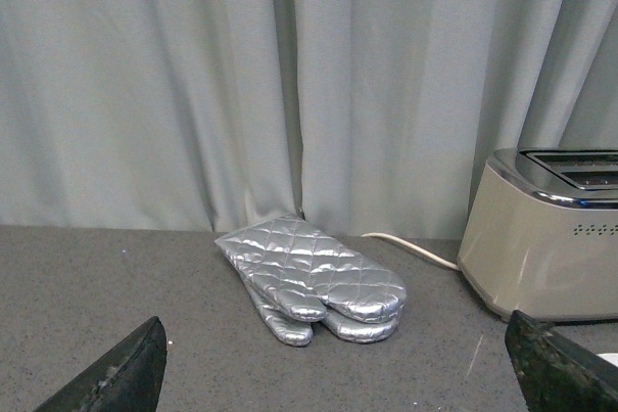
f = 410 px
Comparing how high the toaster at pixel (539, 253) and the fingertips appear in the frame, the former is higher.
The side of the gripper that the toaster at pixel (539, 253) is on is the right.
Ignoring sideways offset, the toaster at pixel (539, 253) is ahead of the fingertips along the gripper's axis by 31.2cm.
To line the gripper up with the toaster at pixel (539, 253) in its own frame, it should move 26.7cm to the right and 16.1cm down.
